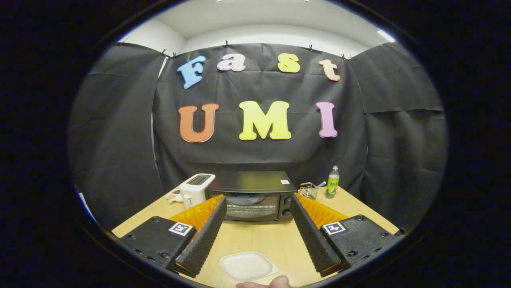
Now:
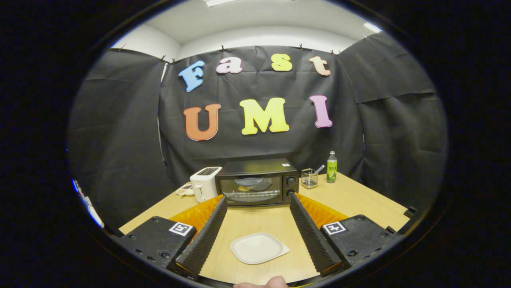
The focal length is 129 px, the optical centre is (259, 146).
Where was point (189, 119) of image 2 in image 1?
[183, 118]
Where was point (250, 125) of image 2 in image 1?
[249, 129]
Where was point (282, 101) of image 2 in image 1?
[286, 105]
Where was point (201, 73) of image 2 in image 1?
[201, 69]
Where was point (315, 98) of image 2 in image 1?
[322, 105]
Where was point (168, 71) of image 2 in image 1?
[167, 66]
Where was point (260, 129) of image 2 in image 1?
[259, 135]
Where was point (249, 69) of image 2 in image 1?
[253, 67]
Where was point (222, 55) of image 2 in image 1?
[225, 51]
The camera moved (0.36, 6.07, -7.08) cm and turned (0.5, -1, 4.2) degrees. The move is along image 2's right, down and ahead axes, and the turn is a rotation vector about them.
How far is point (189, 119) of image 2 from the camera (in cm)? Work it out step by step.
In image 1: (183, 118)
Lens distortion: too large to triangulate
Depth by eye: about 89.3 cm
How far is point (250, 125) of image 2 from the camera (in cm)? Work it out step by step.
In image 1: (249, 129)
Lens distortion: small
With the camera's turn undone = (249, 129) rotated by (-0.5, 1, -4.2) degrees = (250, 131)
Disparity in y = 131 - 125 = 6 px, too small to triangulate
Depth by eye: about 91.3 cm
